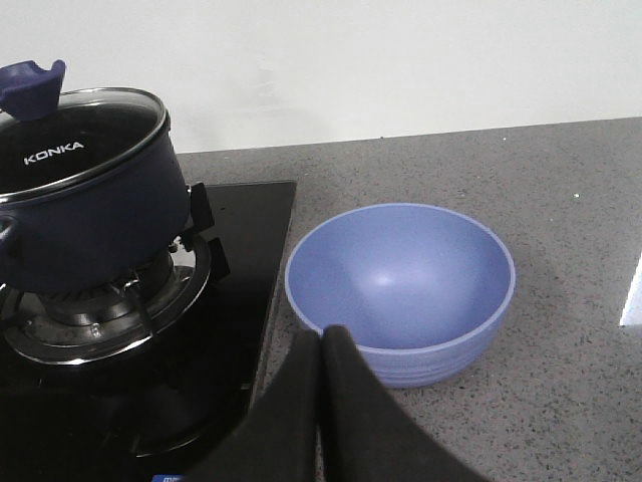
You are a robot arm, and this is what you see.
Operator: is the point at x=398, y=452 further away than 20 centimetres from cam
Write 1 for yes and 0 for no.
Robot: 0
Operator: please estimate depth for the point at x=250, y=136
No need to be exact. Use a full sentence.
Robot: By my estimate, the point at x=250, y=136 is 65 centimetres from the camera.
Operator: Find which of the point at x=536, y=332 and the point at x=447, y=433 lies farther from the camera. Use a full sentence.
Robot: From the camera's viewpoint, the farther of the point at x=536, y=332 and the point at x=447, y=433 is the point at x=536, y=332.
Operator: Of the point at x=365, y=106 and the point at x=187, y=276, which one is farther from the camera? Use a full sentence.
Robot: Comparing how far the point at x=187, y=276 and the point at x=365, y=106 are from the camera, the farther is the point at x=365, y=106.
